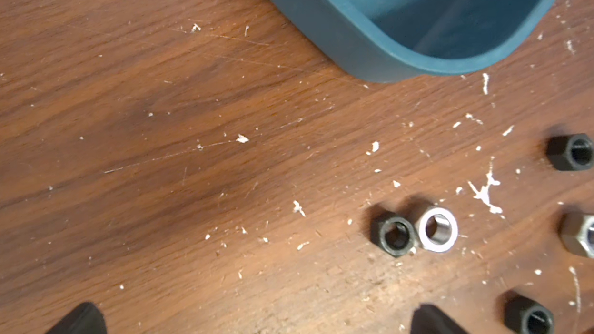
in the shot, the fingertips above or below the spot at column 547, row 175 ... Below
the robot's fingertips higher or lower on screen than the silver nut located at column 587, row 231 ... Lower
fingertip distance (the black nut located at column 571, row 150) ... 23 cm
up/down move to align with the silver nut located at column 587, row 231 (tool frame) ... 5 cm down
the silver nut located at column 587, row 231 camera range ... 20 cm
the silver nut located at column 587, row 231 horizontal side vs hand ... Right
